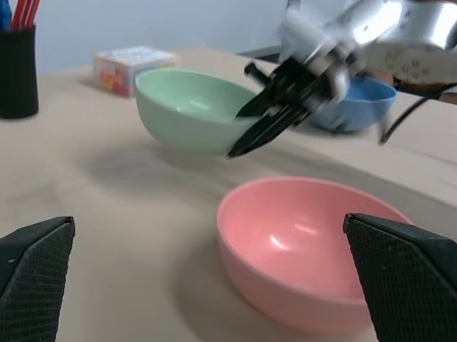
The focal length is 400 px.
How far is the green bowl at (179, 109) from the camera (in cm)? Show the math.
Physical span ≈ 10.9 cm
Edges: (137, 99), (248, 127)
Span in pixels = sqrt((248 - 137)^2 + (127 - 99)^2) = 114 px
Distance from the camera = focal length * physical span / span in pixels = 400 * 10.9 / 114 = 38.2 cm
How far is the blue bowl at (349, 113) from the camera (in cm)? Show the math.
Physical span ≈ 10.3 cm
Edges: (329, 131), (385, 85)
Span in pixels = sqrt((385 - 329)^2 + (131 - 85)^2) = 72 px
Distance from the camera = focal length * physical span / span in pixels = 400 * 10.3 / 72 = 57.2 cm
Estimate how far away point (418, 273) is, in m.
0.073
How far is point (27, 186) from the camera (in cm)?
41.5
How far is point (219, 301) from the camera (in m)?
0.279
